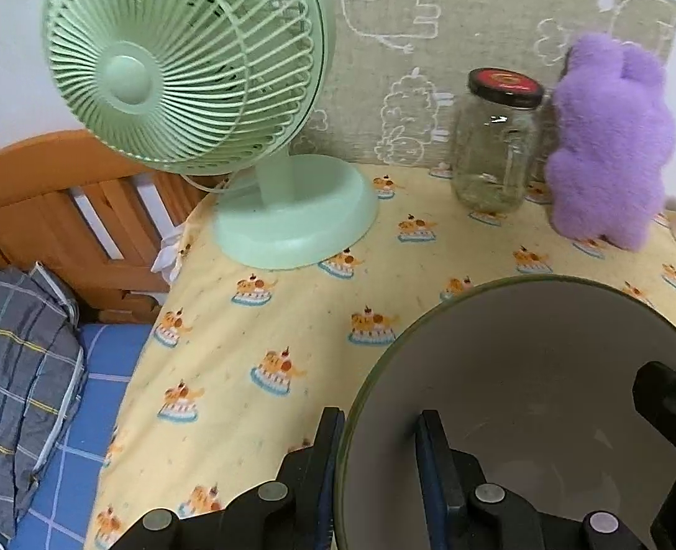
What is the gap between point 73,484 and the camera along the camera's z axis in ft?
1.621

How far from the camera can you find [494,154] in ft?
1.034

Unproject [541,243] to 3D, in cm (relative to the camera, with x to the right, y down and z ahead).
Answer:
(20.0, -3.6, 34.0)

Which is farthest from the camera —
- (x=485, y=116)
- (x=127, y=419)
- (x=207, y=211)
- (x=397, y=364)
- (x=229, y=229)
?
(x=207, y=211)

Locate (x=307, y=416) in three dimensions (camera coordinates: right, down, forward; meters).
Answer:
(-0.023, 0.097, 0.252)

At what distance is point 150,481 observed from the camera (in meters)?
0.224

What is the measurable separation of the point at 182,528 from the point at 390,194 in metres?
0.377

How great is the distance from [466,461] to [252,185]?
37.1 centimetres

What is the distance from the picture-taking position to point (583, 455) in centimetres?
11.3

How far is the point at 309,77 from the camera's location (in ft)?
0.644

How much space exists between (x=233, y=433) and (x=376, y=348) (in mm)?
124

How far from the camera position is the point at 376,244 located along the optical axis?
356 millimetres

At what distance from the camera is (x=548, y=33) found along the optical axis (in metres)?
0.289

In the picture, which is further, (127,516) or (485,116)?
(485,116)

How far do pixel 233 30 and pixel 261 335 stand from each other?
0.727 feet

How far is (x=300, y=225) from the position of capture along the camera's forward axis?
358mm

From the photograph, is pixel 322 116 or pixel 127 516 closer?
pixel 127 516

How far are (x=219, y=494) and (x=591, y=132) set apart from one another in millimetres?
429

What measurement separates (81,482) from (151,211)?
1.607ft

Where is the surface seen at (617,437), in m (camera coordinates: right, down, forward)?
(0.104, 0.059, 0.105)

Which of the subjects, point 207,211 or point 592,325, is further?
point 207,211

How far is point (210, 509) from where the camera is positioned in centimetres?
21.1

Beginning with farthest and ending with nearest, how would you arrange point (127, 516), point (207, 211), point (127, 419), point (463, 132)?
point (207, 211) > point (463, 132) > point (127, 419) > point (127, 516)
